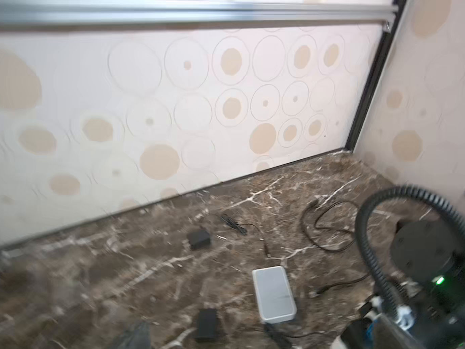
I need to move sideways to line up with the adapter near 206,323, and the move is 3.7 in to the left.
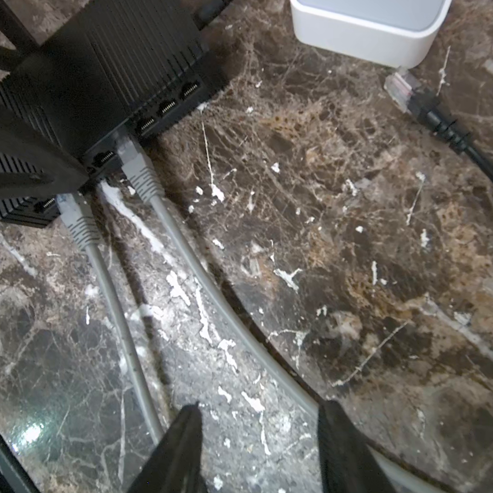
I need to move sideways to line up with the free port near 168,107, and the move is 1.8 in to the left.
